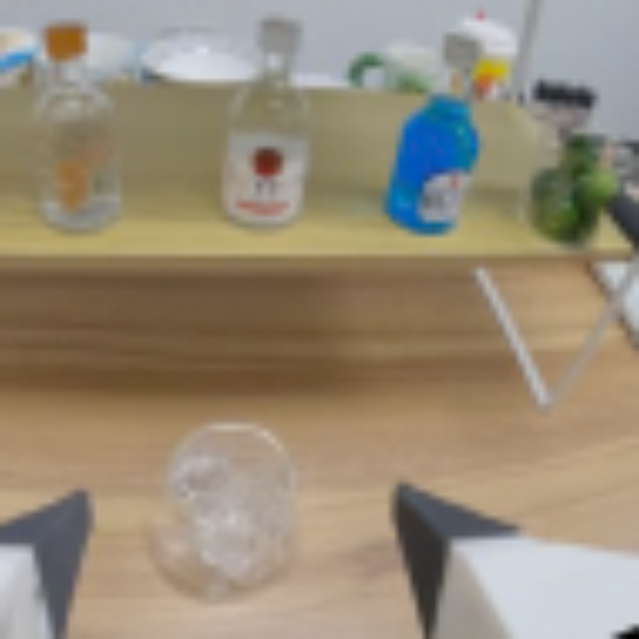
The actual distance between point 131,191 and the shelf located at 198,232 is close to 5.1 centimetres.
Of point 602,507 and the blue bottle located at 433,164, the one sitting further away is point 602,507.
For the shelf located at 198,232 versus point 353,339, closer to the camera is the shelf located at 198,232.
